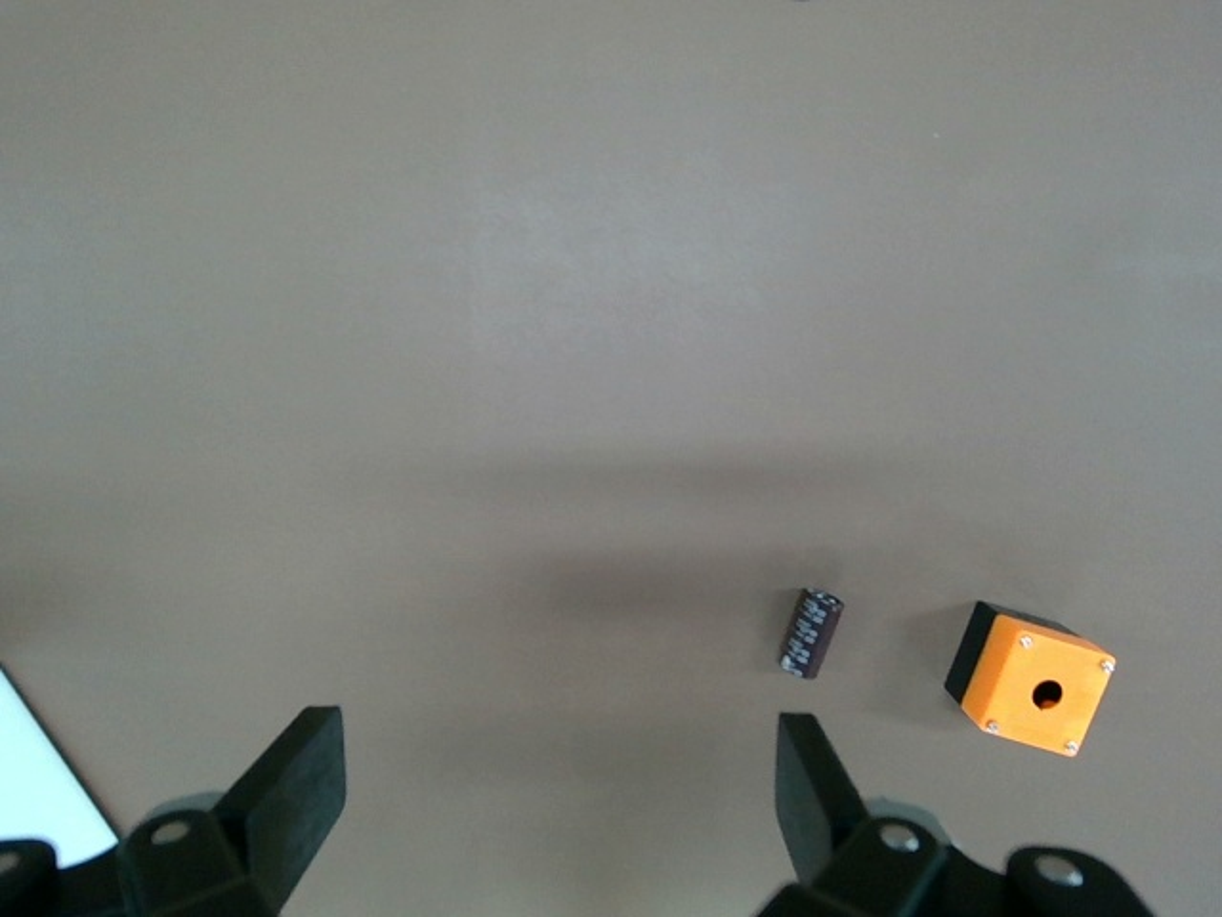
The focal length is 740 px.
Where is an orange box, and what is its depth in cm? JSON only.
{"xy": [1028, 679], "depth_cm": 50.6}
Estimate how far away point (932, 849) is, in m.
0.102
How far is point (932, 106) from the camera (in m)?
0.509
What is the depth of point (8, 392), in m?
0.556
